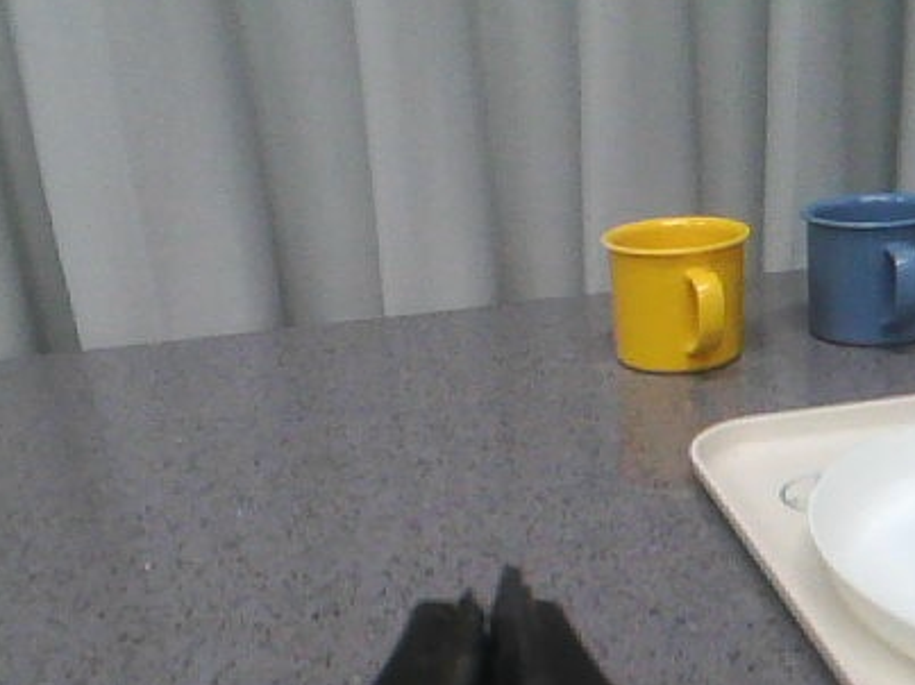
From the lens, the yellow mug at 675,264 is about 56.3 cm away.
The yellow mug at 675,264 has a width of 6.7 cm.
